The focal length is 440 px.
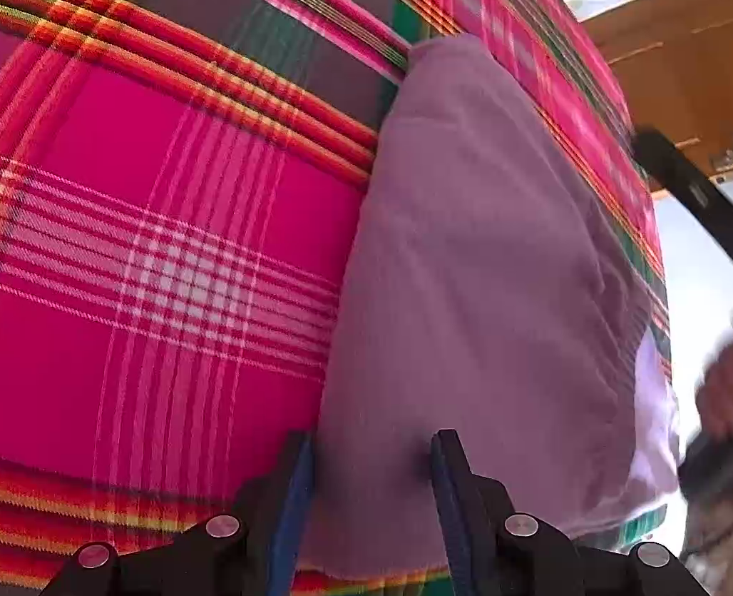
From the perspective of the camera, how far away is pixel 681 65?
103.9 cm

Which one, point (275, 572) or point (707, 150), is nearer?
point (275, 572)

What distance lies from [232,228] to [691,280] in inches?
56.10

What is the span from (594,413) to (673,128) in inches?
50.75

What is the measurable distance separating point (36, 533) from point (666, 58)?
1753mm

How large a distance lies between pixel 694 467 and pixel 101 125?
31.6cm

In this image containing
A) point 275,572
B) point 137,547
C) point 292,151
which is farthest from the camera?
point 292,151

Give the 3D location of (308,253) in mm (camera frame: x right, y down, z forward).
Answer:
(-19, -14, 141)

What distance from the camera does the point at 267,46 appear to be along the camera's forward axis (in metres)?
0.14

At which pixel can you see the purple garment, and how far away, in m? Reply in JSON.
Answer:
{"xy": [473, 295], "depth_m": 0.150}

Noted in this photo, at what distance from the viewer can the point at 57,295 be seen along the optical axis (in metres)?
0.09

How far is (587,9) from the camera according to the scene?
143.5 centimetres

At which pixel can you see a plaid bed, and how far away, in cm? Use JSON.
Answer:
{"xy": [109, 238], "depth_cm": 10.0}

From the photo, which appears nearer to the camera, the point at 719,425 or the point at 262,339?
the point at 262,339

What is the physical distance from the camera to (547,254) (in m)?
0.18

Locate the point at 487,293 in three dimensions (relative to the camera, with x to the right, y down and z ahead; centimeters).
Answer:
(4.3, -0.2, 15.5)

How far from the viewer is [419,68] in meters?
0.17

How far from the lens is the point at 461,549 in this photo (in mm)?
75

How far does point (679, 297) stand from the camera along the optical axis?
44.02 inches
